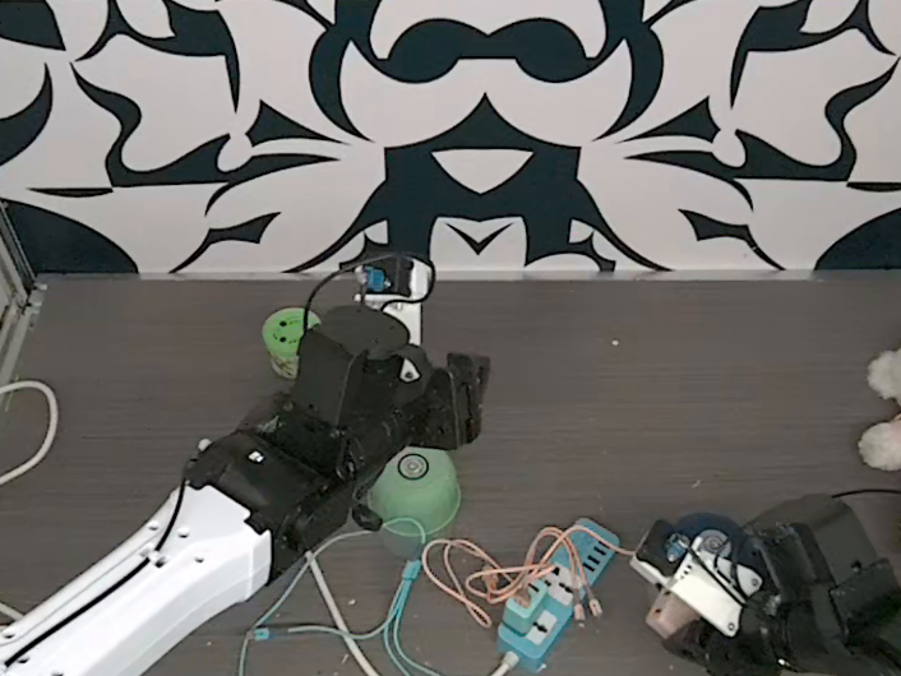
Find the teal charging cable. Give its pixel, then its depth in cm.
(364, 580), 94.7 cm
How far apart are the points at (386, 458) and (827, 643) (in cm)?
30.4
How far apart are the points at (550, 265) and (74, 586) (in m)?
0.871
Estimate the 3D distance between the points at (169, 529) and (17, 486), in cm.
58.3
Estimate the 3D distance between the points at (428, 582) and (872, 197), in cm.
73.9
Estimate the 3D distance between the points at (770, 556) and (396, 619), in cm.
39.6
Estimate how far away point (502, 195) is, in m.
1.174
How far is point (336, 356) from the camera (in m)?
0.576
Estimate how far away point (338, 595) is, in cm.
94.5
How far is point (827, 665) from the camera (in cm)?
64.5
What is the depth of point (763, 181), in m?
1.154
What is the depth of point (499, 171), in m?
1.148
